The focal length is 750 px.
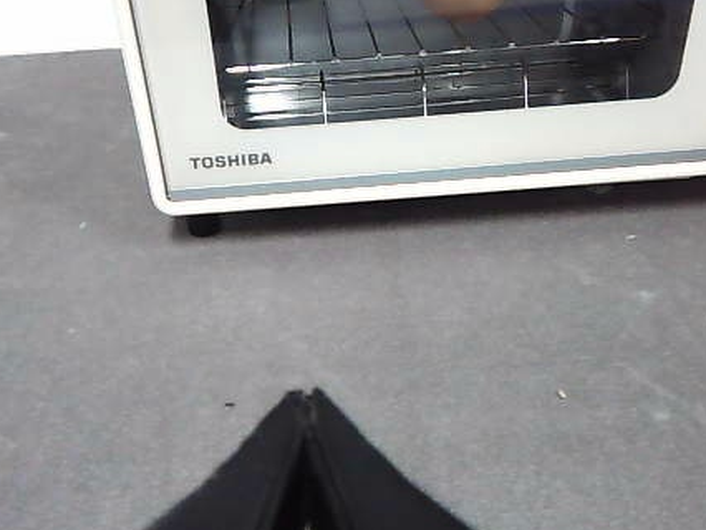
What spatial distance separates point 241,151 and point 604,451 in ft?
0.71

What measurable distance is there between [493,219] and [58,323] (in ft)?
0.78

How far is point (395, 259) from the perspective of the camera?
396mm

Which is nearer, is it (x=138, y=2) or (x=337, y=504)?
(x=337, y=504)

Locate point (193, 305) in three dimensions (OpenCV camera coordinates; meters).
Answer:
(-0.080, 0.020, 0.370)

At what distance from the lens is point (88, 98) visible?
63.9 centimetres

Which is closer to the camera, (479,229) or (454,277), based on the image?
(454,277)

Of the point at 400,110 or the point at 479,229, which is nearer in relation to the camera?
the point at 400,110

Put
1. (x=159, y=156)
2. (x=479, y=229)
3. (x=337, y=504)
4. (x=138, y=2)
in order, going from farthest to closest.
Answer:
(x=479, y=229) > (x=159, y=156) > (x=138, y=2) > (x=337, y=504)

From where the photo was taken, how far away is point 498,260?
39.0 centimetres

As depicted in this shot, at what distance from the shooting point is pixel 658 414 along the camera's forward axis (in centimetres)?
29.5

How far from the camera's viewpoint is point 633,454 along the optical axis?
27.8cm

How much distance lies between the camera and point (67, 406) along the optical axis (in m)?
0.31

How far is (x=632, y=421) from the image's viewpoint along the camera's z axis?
0.29m

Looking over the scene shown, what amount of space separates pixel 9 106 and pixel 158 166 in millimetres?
333

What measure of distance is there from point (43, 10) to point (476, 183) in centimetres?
55.4

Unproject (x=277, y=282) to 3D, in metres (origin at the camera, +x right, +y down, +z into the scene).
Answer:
(-0.039, 0.009, 0.384)

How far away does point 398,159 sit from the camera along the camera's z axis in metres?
0.39

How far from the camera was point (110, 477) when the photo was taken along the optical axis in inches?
10.98

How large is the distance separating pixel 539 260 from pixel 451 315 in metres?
0.07

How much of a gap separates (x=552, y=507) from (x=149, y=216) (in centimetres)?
29.3

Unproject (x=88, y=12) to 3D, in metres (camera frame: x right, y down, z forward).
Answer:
(-0.267, -0.255, 0.746)

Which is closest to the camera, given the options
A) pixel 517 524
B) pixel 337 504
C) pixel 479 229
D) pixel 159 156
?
pixel 337 504
